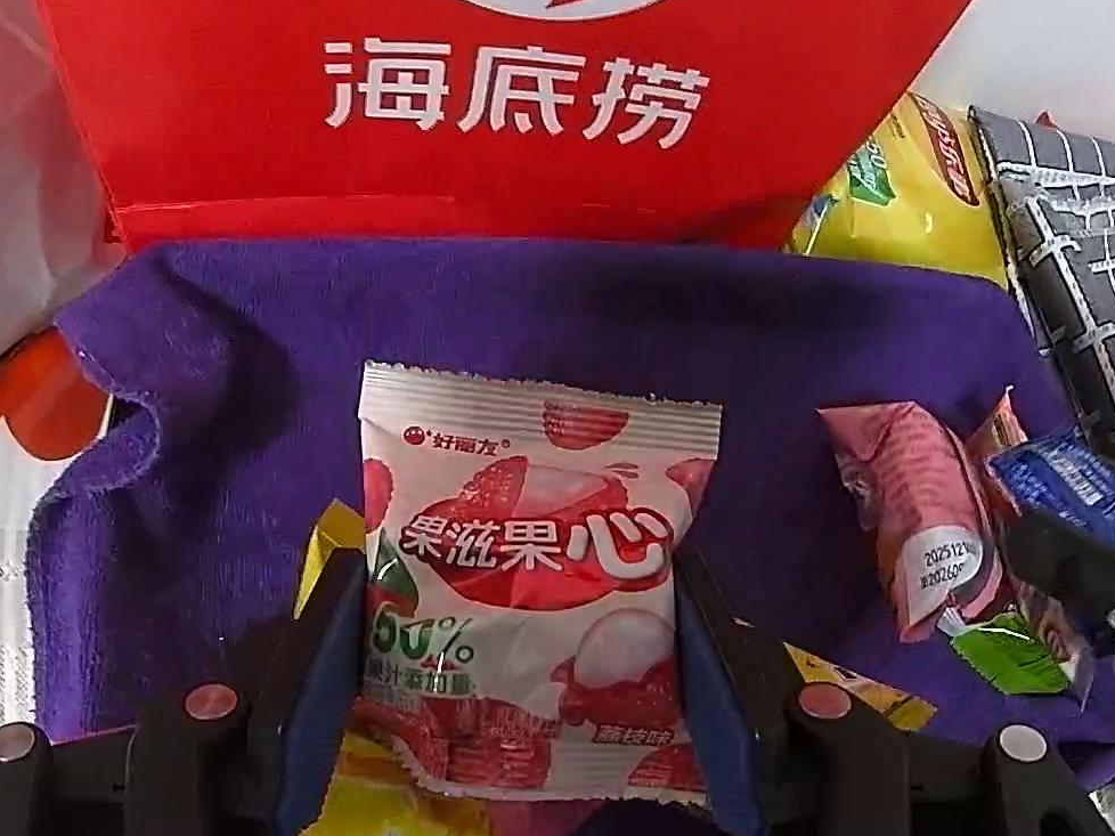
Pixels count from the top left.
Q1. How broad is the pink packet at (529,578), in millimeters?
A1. Around 48 millimeters across.

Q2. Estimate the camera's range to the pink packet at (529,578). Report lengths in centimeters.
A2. The depth is 10.5 centimeters.

